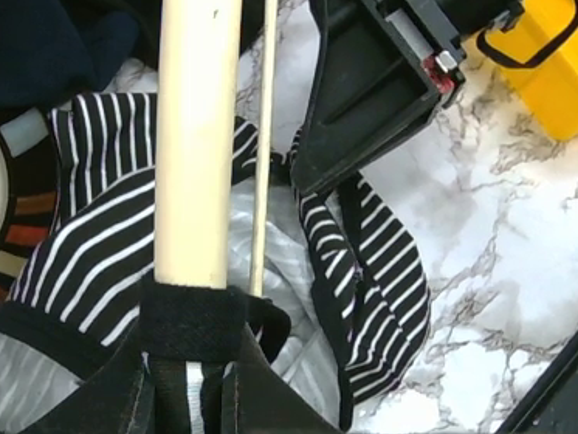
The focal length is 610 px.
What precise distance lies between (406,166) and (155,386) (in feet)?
1.211

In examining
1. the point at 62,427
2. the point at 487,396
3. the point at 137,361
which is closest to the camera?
the point at 62,427

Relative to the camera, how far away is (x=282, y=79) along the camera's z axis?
449 mm

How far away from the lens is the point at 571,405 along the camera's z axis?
397mm

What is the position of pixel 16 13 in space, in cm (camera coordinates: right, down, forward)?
(-15.5, -11.6, 33.8)

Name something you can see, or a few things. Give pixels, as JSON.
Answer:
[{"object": "thin bar", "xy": [267, 109]}, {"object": "hanger", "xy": [199, 79]}]

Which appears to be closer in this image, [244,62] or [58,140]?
[58,140]

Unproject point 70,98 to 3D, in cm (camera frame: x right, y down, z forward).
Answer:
(-13.3, -7.2, 36.1)

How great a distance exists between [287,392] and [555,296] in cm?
38.2

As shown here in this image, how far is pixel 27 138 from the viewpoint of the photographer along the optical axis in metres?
0.354

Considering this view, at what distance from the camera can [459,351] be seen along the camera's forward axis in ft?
1.286

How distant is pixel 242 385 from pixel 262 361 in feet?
0.044

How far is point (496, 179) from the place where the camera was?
1.503 feet

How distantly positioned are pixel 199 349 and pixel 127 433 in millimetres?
20

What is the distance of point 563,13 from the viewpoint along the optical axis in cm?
54.7

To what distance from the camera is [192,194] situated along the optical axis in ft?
0.300

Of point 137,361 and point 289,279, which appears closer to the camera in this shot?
point 137,361

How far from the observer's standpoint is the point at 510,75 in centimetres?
49.5
